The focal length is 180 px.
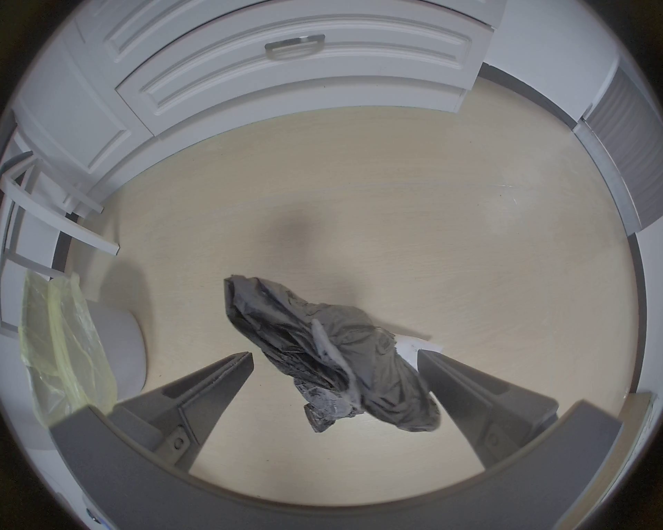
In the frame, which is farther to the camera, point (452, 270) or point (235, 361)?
point (452, 270)

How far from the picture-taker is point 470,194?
0.265 m

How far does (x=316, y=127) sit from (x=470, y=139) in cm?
37.4

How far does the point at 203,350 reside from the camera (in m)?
0.213

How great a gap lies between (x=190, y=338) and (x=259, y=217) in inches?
8.64

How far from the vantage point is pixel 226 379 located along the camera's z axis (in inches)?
2.53

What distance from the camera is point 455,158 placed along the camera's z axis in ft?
0.953

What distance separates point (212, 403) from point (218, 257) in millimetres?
247

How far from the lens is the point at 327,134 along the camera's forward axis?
1.037 feet

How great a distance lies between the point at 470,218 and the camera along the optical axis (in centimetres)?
25.1

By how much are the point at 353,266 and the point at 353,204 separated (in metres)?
0.098

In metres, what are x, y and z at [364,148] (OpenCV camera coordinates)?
(0.063, -0.220, 0.299)

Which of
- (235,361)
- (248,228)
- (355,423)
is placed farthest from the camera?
(248,228)

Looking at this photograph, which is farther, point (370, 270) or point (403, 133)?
point (403, 133)

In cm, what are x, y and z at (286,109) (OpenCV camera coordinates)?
(-10.5, -36.4, 32.9)

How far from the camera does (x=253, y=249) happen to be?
252mm

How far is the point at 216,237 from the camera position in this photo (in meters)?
0.262

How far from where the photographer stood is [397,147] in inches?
11.78

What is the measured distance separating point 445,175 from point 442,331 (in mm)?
272

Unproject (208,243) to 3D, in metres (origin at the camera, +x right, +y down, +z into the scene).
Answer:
(-0.203, -0.037, 0.260)

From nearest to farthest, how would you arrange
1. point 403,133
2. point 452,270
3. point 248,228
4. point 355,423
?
point 355,423 < point 452,270 < point 248,228 < point 403,133

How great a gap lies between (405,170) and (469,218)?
5.47 inches
